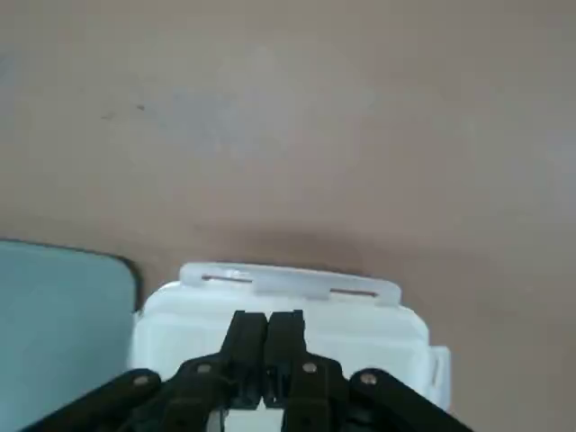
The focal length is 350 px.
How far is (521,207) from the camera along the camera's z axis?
1.221ft

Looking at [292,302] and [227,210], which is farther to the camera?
[227,210]

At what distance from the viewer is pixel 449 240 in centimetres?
37.6

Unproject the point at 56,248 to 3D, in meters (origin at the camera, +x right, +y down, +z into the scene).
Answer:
(-0.252, 0.031, 0.371)

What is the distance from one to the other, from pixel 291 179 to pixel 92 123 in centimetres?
21.5

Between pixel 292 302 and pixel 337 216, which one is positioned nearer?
pixel 292 302

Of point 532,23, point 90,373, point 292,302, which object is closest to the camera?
point 292,302

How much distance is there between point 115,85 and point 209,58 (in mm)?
100

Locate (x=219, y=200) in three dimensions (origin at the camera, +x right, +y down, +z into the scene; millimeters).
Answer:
(-76, -21, 369)

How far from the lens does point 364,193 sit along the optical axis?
369mm

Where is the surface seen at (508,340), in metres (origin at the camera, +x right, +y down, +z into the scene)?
(0.246, 0.137, 0.390)

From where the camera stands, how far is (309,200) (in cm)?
37.0

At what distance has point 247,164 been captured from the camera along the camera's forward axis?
36.5 cm

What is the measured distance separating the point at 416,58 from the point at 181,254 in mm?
319

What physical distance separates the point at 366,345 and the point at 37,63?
415 mm

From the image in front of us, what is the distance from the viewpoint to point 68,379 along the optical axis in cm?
38.7

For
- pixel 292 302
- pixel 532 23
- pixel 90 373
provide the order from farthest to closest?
pixel 90 373 > pixel 532 23 > pixel 292 302

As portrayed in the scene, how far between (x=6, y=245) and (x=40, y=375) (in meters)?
0.15

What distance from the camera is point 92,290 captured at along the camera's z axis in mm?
374

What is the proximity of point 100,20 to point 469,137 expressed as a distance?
39.7 centimetres

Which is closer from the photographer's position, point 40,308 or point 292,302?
point 292,302

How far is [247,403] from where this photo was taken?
4.37 inches

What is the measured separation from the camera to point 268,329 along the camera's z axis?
128 mm
